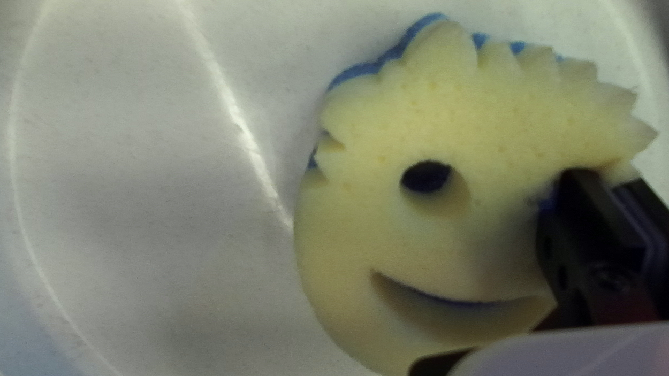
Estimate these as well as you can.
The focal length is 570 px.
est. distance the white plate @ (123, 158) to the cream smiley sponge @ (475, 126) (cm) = 11
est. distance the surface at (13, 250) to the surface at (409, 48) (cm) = 15
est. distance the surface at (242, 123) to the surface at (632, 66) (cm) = 12
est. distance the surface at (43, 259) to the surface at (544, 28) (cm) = 18
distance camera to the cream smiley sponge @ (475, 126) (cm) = 14
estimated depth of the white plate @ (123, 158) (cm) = 19
